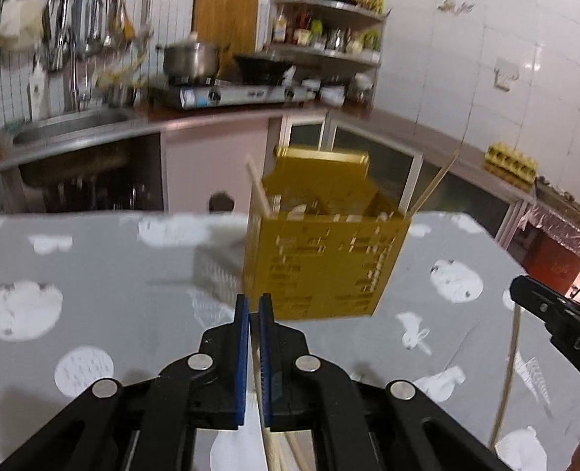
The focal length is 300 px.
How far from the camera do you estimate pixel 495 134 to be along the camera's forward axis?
54.61 inches

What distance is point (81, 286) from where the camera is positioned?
0.294m

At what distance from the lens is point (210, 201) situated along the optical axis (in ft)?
4.269

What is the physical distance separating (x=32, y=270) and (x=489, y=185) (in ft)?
4.610

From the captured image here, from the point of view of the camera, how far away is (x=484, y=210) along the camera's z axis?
1.139 meters

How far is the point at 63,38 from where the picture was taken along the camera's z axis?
0.706 meters

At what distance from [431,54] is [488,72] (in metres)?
0.376

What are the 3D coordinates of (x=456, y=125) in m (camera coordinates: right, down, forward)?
(1.013, -0.636, 1.539)

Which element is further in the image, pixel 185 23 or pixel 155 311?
pixel 185 23

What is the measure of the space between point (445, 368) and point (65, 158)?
3.575 feet

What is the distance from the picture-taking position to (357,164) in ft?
1.066

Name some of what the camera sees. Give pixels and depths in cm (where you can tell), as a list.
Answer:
- yellow slotted utensil holder (327, 254): 28.4 cm
- thin wooden chopstick (270, 447)

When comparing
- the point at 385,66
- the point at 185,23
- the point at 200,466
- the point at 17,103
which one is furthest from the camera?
the point at 385,66

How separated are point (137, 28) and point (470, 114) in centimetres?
182.6

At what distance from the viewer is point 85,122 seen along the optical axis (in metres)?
0.913

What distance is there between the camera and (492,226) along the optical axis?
3.704 ft

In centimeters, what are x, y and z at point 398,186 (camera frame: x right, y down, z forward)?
(52.4, -23.1, 138.6)

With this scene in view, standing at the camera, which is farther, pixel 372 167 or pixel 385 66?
pixel 385 66
